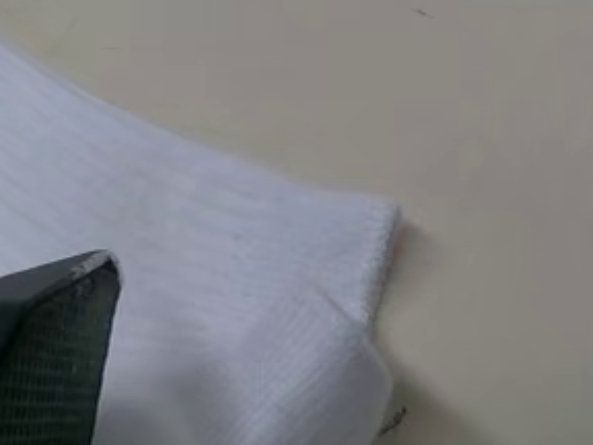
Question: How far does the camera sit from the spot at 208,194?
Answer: 12.7 cm.

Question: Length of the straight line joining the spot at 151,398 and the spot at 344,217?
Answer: 3.7 cm.

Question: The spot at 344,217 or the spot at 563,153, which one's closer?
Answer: The spot at 344,217.

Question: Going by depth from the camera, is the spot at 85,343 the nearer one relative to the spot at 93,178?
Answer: Yep.

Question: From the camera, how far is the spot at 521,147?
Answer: 14.1 cm.

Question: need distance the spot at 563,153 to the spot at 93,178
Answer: 8.0 cm.

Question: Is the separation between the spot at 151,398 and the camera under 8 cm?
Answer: Nope.

